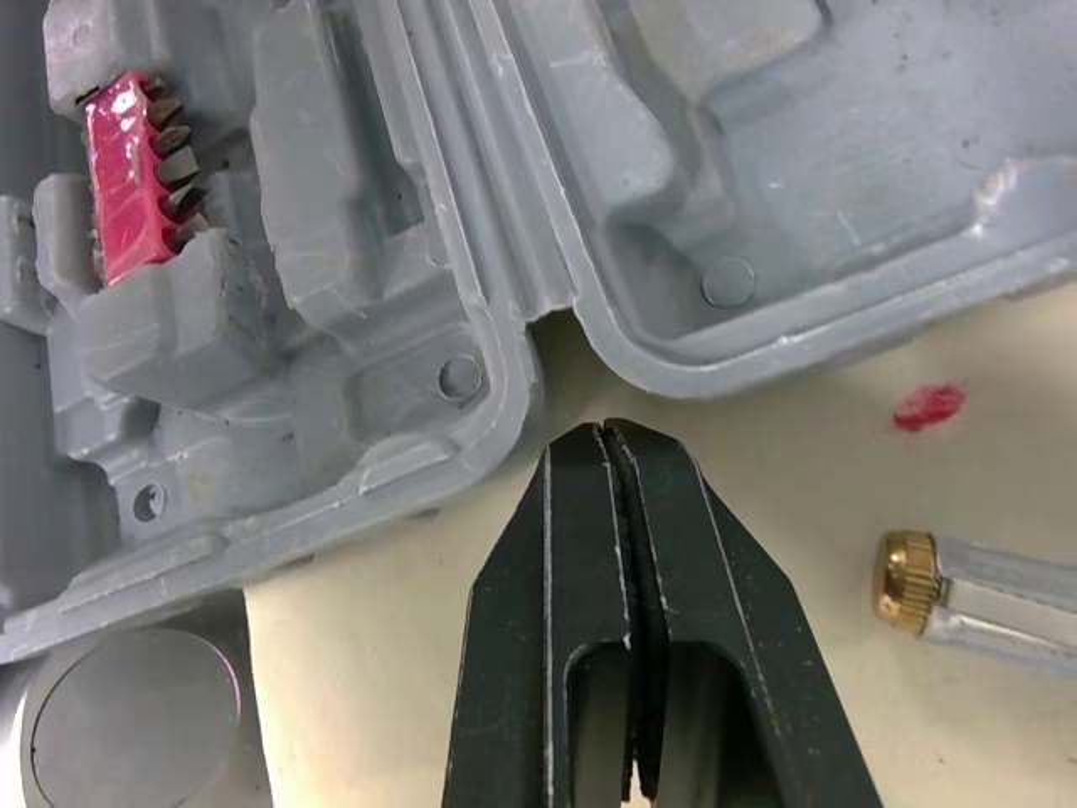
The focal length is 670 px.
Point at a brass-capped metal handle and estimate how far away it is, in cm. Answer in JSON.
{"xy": [943, 590], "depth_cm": 8.5}
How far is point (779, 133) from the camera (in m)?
0.096
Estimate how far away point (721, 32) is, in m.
0.101
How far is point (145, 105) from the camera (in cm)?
13.5
